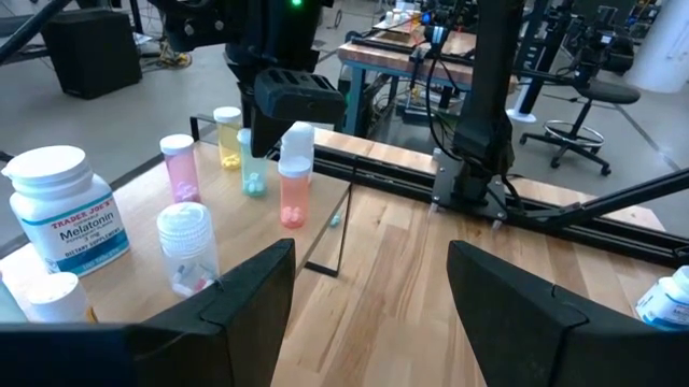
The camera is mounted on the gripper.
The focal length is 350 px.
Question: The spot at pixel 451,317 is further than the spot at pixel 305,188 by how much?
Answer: 13.4 cm

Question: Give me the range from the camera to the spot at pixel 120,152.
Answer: 216.3 cm

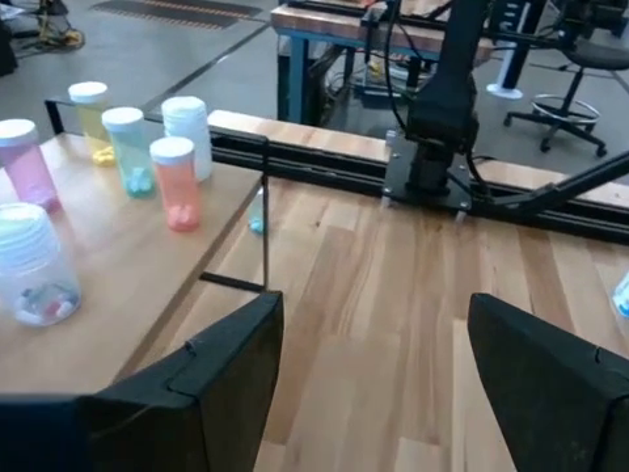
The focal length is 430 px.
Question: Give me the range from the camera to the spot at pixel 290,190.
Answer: 62.3 cm

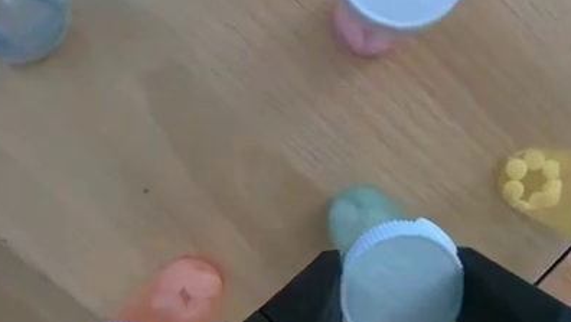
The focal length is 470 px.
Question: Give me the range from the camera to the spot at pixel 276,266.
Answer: 15.6 cm

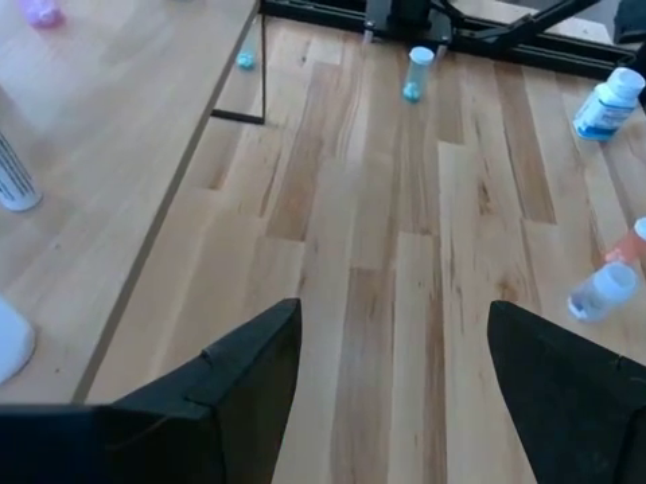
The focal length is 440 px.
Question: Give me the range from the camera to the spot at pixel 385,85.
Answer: 56.5 cm

